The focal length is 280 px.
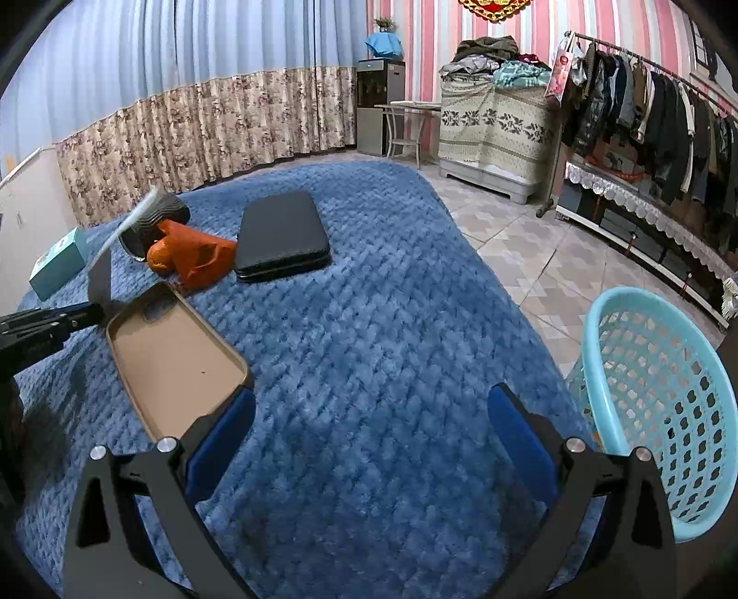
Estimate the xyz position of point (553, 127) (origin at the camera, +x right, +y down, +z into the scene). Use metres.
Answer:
(1.200, -1.148, 1.311)

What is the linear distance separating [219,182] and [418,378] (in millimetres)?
2599

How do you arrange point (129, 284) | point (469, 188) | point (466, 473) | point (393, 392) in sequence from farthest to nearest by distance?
point (469, 188) > point (129, 284) > point (393, 392) > point (466, 473)

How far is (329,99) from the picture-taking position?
7.273 ft

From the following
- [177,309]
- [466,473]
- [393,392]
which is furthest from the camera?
[177,309]

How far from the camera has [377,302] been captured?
7.32 inches

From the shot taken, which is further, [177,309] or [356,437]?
[177,309]

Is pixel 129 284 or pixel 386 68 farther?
pixel 386 68

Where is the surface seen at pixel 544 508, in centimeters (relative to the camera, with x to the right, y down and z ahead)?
(7.8, 9.3, 8.4)

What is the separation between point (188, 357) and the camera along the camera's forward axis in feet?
0.495

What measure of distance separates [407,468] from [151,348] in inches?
7.08

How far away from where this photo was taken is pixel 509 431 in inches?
3.34

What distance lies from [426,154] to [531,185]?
3.474ft

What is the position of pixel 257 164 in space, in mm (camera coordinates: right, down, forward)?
(-1029, -1257, 2228)

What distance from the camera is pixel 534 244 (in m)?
1.239

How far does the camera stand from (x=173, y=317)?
176mm

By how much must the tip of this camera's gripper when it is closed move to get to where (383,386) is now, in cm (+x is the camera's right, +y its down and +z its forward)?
(0.6, 0.6, 1.1)

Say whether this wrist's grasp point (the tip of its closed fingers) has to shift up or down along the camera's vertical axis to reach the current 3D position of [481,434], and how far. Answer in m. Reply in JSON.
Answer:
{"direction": "down", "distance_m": 0.026}

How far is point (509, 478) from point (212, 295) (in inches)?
8.79

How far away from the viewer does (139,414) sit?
0.113 metres

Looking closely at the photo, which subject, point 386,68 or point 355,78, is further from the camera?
point 355,78

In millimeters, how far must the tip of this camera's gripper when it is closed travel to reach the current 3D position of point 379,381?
14

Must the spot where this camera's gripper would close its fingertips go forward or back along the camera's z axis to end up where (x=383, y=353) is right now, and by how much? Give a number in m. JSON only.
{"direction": "forward", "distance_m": 0.027}

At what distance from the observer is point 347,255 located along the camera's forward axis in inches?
8.82

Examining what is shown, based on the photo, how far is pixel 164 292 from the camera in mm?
196

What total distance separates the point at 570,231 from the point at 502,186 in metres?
0.550

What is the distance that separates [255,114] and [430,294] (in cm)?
257.8
